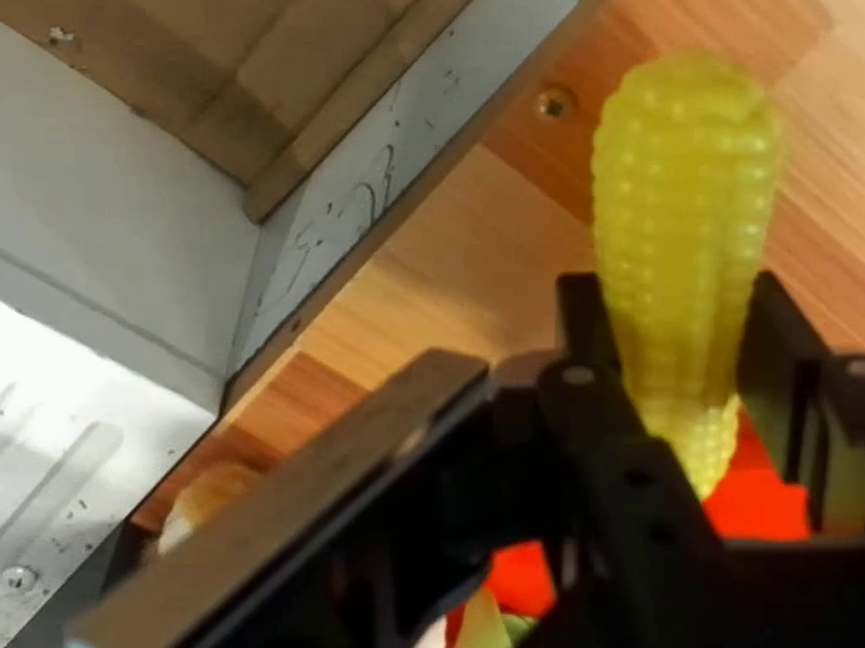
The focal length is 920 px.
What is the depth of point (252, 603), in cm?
8.3
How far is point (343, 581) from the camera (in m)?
0.095
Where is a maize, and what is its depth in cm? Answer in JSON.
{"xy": [687, 196], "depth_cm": 14.0}
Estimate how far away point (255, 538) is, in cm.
9.1
